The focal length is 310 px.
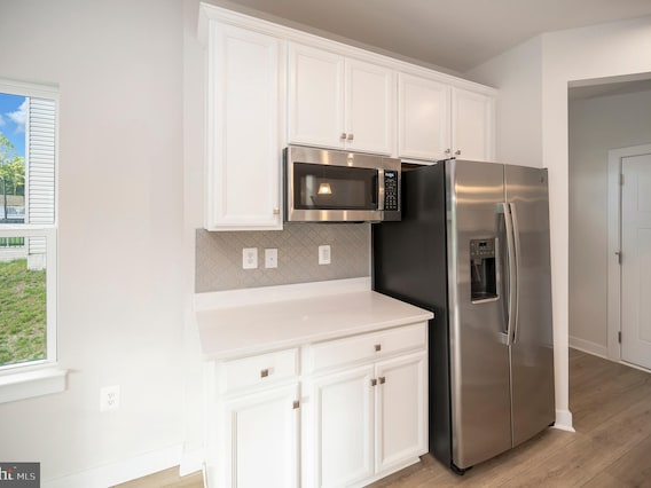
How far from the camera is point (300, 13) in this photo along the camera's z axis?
202 cm

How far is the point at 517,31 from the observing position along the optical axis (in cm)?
219

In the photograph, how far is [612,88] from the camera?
116 inches

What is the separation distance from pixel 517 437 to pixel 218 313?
192cm

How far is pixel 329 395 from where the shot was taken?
150 cm

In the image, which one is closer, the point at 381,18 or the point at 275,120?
the point at 275,120

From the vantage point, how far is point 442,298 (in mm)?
1764

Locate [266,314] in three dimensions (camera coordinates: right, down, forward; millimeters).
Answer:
(-329, 396, 1765)

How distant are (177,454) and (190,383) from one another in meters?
0.43

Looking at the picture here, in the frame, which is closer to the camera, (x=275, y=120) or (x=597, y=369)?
(x=275, y=120)

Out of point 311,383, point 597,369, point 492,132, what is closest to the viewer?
point 311,383

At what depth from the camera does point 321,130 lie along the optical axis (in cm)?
178

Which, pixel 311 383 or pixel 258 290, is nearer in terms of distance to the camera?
pixel 311 383

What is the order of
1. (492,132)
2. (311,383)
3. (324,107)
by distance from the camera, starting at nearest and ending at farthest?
(311,383), (324,107), (492,132)

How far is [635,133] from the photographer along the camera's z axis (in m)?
2.99

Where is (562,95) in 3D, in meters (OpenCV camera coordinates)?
(1.66, -1.04, 2.19)

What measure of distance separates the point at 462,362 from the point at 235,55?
2.00 m

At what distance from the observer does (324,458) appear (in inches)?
58.8

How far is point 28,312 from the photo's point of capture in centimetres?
165

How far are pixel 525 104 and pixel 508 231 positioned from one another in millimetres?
1149

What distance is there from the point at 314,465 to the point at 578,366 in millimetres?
3022

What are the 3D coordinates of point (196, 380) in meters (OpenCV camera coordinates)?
(-0.76, 0.81, 1.86)

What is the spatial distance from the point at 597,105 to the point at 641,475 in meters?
3.30
